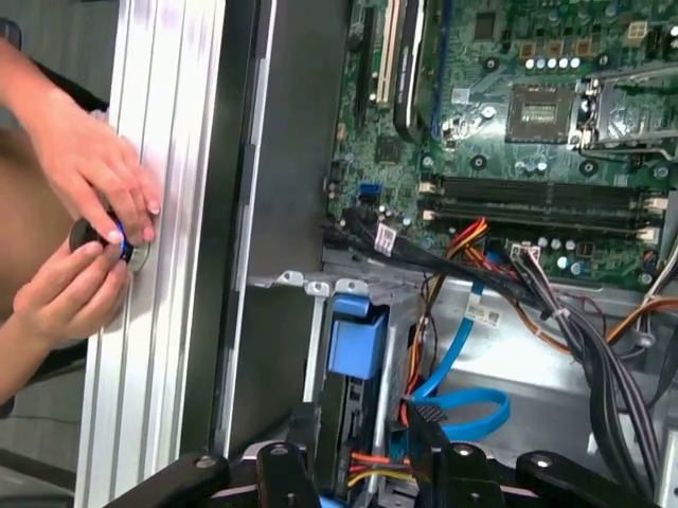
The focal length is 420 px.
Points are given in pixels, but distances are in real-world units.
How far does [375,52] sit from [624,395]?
295 millimetres

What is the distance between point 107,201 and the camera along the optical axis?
41.9cm

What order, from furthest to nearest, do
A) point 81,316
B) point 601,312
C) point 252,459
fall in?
1. point 81,316
2. point 601,312
3. point 252,459

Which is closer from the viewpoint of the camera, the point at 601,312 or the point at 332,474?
the point at 332,474

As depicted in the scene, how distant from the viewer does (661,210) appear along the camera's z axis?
0.269 m

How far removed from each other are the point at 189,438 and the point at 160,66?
399 mm

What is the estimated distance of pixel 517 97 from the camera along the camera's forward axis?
0.310m

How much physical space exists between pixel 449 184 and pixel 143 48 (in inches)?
14.81

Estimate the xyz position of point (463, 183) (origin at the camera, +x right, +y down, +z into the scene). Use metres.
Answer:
(0.096, -0.057, 0.319)

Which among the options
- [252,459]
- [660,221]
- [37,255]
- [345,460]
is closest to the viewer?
[252,459]

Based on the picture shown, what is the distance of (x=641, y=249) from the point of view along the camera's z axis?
28.3 centimetres

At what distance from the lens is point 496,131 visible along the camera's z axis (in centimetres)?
31.6

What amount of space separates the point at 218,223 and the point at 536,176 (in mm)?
230

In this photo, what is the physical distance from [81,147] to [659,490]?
0.504 metres

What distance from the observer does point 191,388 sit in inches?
8.78

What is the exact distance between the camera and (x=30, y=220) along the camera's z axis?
56.5 cm

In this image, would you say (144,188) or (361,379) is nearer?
(361,379)

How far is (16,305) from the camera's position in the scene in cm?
41.4

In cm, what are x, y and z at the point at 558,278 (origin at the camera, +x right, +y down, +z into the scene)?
(16.0, 1.5, 30.1)

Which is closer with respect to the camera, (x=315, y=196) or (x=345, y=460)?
(x=345, y=460)

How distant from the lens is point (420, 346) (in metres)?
0.285

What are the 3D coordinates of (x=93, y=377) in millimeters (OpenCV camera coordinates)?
(-284, 139, 488)

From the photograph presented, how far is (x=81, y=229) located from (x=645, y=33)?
50.7 centimetres
